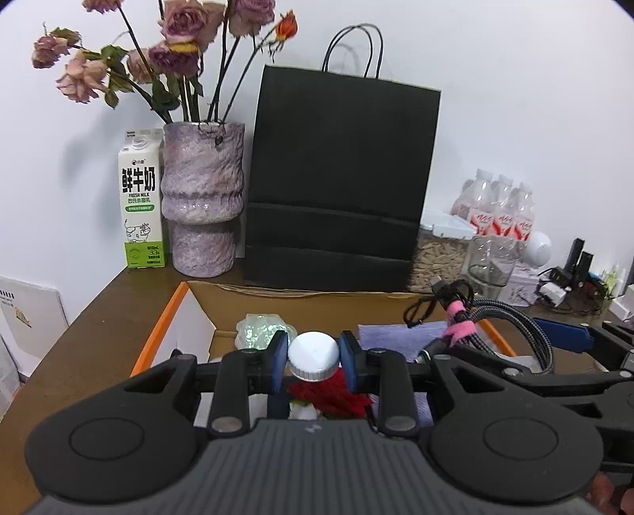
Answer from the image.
Checking the spot at (x=533, y=418) against the spot at (x=452, y=157), the one with less depth is the spot at (x=533, y=418).
The depth of the spot at (x=176, y=48) is nine inches.
From where the picture was taken, the spot at (x=549, y=312) is about eighteen inches away.
The distance from the camera to the spot at (x=226, y=89) exceeds that to the spot at (x=244, y=502) by fifteen inches.
The distance from the camera to the spot at (x=319, y=124) is fifteen inches.
A straight line from the spot at (x=176, y=48) to the spot at (x=244, y=502) would be fourteen inches long.
